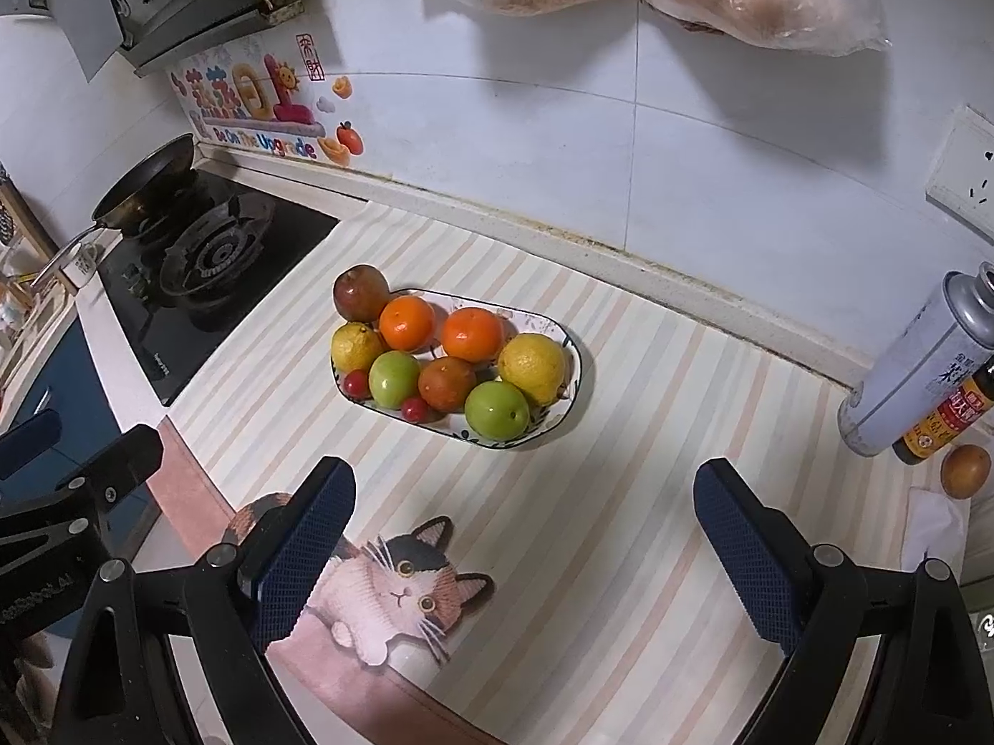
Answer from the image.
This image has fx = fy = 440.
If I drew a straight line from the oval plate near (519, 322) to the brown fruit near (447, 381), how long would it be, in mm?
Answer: 116
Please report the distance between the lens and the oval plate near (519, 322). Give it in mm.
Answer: 480
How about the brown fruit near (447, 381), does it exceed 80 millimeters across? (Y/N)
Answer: N
